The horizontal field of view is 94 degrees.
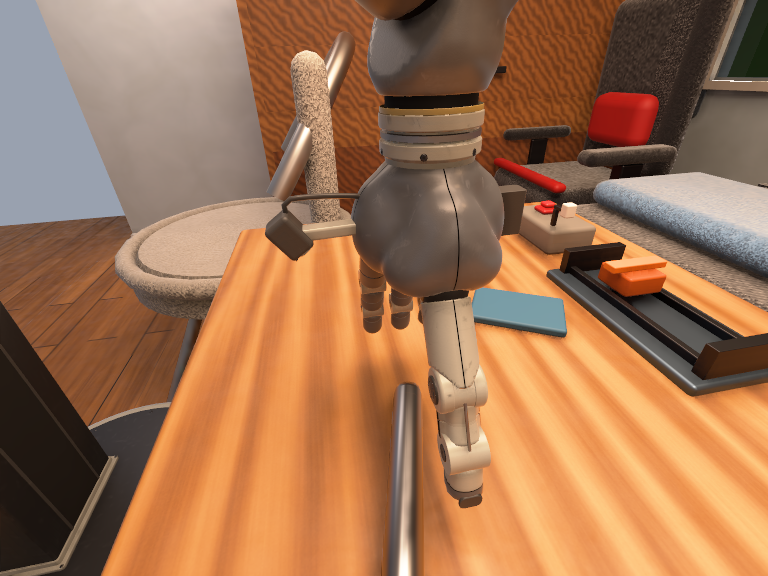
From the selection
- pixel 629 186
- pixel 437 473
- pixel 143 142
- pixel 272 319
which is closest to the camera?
pixel 437 473

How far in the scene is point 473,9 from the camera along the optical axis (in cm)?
15.5

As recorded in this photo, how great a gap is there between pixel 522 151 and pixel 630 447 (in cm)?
204.6

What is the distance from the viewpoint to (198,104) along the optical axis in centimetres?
234.3

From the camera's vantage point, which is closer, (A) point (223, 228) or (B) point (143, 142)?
(A) point (223, 228)

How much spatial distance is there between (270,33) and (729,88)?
2.827 metres

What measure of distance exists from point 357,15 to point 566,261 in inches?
63.72

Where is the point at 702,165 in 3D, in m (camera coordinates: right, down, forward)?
(2.312, -0.889, 2.615)

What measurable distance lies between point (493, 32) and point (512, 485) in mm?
309

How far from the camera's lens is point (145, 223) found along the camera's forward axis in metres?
2.650

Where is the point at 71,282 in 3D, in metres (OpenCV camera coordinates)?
(-1.951, -0.034, 2.249)

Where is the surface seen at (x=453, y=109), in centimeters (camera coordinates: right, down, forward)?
(3.5, -8.9, 18.0)

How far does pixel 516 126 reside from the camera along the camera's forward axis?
198.0 centimetres

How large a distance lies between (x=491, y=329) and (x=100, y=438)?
1.069 m

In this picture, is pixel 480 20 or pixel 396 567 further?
pixel 396 567

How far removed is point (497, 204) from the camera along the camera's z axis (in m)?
0.219

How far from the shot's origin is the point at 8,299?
2.094 meters

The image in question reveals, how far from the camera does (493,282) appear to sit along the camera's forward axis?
56.7cm

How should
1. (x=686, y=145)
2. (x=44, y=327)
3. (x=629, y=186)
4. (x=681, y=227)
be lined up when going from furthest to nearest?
(x=686, y=145)
(x=44, y=327)
(x=629, y=186)
(x=681, y=227)

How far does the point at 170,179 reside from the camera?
253.4 cm

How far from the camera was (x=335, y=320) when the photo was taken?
0.493 meters

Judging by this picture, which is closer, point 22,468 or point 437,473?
point 437,473

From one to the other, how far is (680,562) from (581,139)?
231.5 cm
